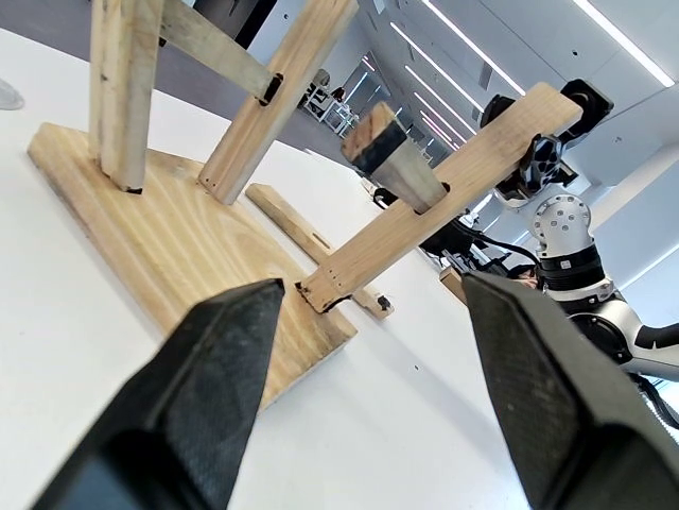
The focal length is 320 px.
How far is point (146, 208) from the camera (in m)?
0.21
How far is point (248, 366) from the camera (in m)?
0.08
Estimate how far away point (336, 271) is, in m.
0.26
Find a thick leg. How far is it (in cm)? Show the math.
Position in the image: (491, 154)
Opposite edges: (310, 304), (563, 96)
Apparent size = sqrt((563 - 310)**2 + (304 - 96)**2) = 328 px
True size ~ 24.7 cm
Depth = focal length * true size / apparent size = 320 * 24.7 / 328 = 24.1 cm
